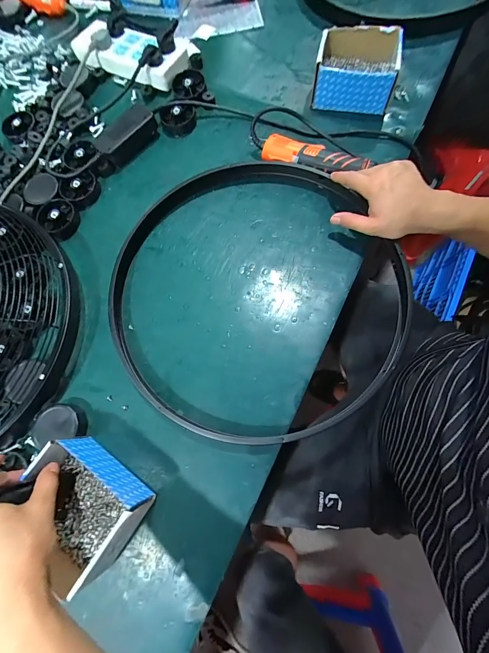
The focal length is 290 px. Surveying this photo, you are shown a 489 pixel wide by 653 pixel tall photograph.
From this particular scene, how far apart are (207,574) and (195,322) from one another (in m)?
0.329

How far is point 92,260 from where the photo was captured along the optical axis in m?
0.501

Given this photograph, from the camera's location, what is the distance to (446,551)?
24.4 cm

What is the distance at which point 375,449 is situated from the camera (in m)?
0.505

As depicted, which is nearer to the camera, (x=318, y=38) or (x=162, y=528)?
(x=162, y=528)

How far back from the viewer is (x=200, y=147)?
0.540 metres

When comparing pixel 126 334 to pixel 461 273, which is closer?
pixel 126 334

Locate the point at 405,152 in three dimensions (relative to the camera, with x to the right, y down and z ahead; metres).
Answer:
(0.265, -0.287, 0.475)

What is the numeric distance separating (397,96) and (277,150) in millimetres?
247

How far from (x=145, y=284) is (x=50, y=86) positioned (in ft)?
1.631

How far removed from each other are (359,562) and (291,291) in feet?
3.278

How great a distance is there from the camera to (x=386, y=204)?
38.9 cm

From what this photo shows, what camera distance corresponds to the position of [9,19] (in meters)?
0.632

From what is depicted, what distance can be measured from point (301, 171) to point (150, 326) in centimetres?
35.6

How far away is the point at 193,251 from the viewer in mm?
488

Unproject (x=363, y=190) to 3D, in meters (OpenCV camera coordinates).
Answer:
(0.168, -0.193, 0.408)

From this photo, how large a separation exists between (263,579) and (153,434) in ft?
1.251

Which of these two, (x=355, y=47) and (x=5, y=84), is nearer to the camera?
(x=355, y=47)

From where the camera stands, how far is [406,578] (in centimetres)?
88.6

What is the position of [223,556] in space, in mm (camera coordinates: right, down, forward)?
(-26, 284, 357)

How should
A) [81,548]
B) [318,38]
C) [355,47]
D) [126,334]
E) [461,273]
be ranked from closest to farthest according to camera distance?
[81,548] < [126,334] < [355,47] < [318,38] < [461,273]

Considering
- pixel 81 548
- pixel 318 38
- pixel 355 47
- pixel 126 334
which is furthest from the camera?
pixel 318 38

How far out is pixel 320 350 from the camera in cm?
42.6
